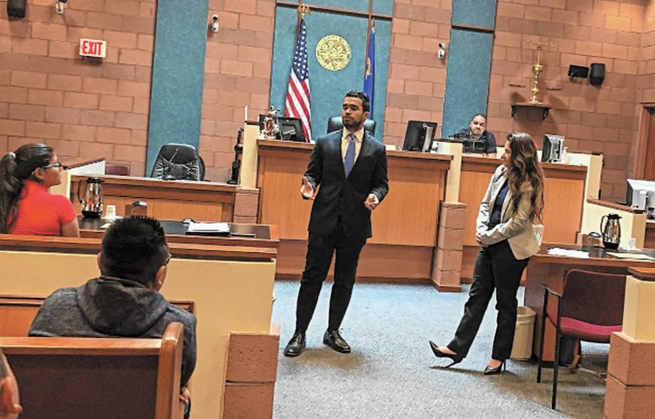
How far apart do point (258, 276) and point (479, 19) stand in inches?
303

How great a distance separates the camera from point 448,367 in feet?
15.1

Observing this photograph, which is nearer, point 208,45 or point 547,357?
point 547,357

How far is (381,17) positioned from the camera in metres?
9.61

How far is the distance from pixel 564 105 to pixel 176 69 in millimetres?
4911

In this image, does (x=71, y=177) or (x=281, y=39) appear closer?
(x=71, y=177)

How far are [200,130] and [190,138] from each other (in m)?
0.15

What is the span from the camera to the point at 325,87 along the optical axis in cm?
955

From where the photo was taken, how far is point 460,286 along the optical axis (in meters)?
6.94

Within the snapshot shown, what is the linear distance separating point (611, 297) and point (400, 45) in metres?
6.28

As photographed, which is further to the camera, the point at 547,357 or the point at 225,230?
the point at 547,357

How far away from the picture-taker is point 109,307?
6.56 feet

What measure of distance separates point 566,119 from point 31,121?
21.5ft

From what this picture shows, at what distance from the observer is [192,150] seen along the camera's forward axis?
24.8 feet

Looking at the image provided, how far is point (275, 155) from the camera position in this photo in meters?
6.55

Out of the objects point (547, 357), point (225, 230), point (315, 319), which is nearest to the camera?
point (225, 230)

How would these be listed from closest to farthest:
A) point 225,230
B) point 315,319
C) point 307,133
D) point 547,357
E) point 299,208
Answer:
1. point 225,230
2. point 547,357
3. point 315,319
4. point 299,208
5. point 307,133

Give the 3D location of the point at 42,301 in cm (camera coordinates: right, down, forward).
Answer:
(-93, 30, 257)

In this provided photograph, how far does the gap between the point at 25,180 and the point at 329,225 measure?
1.73 meters

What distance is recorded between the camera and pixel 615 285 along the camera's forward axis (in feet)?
12.8

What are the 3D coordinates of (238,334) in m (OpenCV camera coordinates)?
(-0.35, 0.48, 3.06)

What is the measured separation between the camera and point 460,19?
9875mm

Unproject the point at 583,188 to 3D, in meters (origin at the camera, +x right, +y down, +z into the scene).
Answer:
(2.29, -0.19, 7.09)
